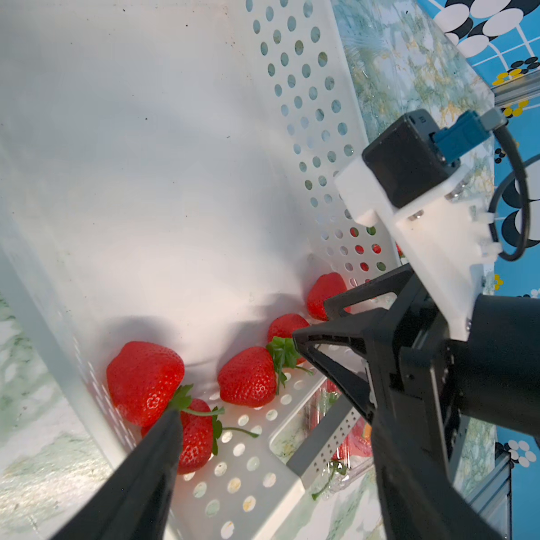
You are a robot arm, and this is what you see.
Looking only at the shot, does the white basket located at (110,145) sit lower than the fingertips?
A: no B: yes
A: no
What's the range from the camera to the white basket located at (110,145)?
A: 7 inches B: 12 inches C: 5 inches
A: 7 inches
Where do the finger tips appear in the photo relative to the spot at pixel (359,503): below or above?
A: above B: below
A: above
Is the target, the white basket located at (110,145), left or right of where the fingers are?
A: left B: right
A: left
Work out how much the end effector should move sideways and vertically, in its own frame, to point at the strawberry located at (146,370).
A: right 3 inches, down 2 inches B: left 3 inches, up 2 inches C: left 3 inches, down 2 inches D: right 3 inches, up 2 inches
C: left 3 inches, down 2 inches
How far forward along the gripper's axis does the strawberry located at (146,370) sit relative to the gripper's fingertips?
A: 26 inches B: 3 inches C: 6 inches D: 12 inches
B: 3 inches
